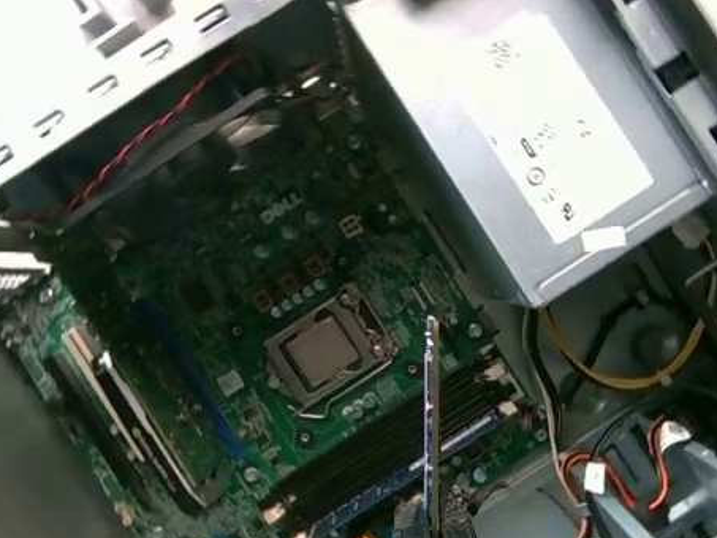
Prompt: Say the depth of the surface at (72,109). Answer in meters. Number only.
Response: 0.220

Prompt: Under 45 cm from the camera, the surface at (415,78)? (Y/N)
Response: Y

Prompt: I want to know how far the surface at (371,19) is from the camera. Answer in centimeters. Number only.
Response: 23.0

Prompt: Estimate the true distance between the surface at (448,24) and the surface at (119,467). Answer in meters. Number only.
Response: 0.305

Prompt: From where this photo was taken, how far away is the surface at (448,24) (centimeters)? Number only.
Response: 22.8

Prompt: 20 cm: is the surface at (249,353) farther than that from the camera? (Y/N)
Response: Y

